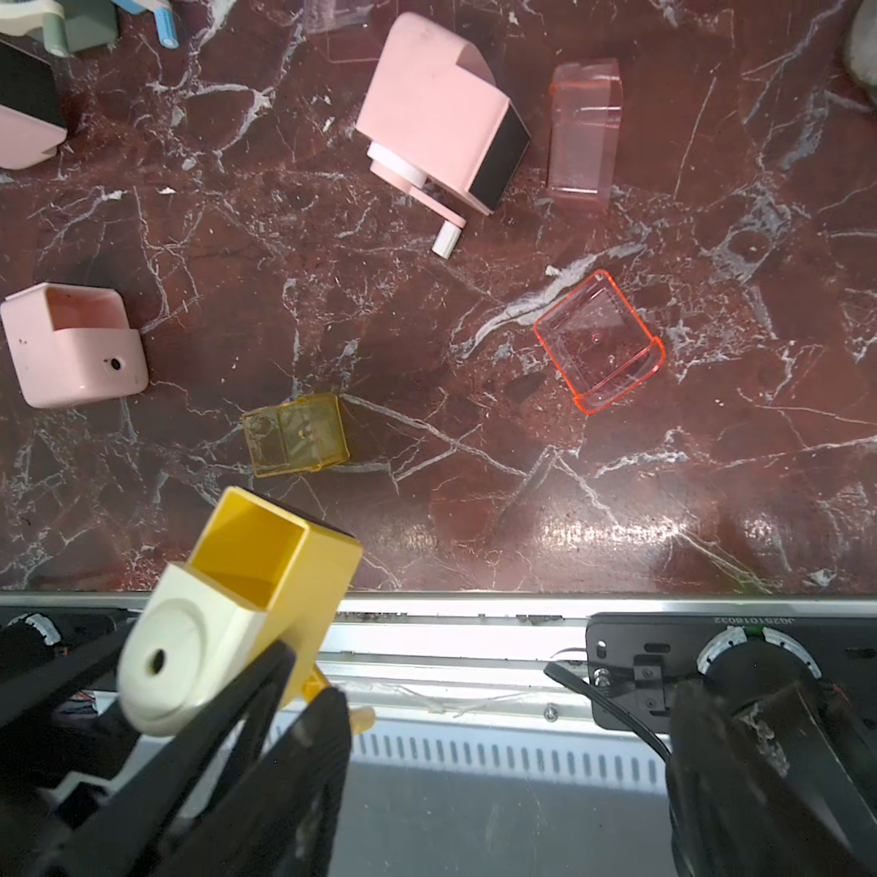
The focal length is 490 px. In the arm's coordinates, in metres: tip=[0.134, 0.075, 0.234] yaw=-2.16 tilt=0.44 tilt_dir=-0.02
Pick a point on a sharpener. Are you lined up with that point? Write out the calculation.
Sharpener: at (243, 600)
Going straight down, the gripper lands at: (598, 480)
Gap right in the image: about -0.122 m
Gap up in the image: about -0.019 m
Image right, in the arm's axes = (cos(yaw), sin(yaw)) = (cos(-2.16), sin(-2.16)) = (-0.556, -0.831)
Image up, in the arm's axes = (-sin(yaw), cos(yaw)) = (0.831, -0.556)
Move = gap right * image right + gap up * image up = -0.122 * (-0.556, -0.831) + (-0.019) * (0.831, -0.556) = (0.052, 0.112) m
Goal = tip + move = (0.134, 0.075) + (0.052, 0.112) = (0.186, 0.187) m
Length of the move = sqrt(0.052^2 + 0.112^2) = 0.123 m
Lined up (within 0.02 m)? 0.123 >= 0.02, so no
